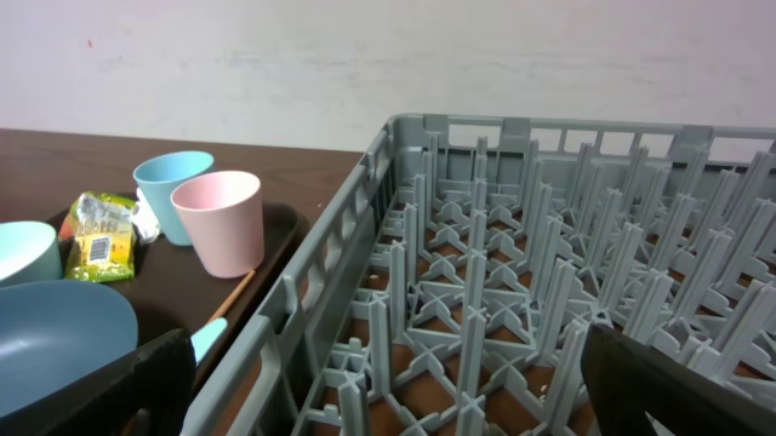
Question: Q: lateral offset of the pink cup near (214, 225) from the end effector's fingertips.
Answer: left 14.6 centimeters

Question: What is the forward (approach-axis) distance from the jaw tips to the pink cup near (214, 225)?
Answer: ~22.6 centimeters

Question: Which is closer to the hand's fingertips, the light blue cup near (171, 168) or the bowl near (68, 321)?
Answer: the bowl

